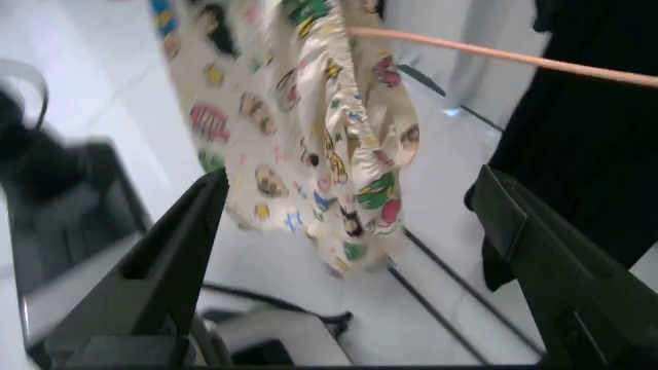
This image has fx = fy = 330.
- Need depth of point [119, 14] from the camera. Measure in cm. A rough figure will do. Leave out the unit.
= 225
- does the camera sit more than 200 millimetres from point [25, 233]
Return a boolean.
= true
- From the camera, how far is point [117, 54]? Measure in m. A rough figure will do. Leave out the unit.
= 1.94
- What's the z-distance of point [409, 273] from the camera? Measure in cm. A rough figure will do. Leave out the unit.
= 111
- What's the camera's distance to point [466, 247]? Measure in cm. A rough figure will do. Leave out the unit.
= 117
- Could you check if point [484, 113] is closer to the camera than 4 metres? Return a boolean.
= true
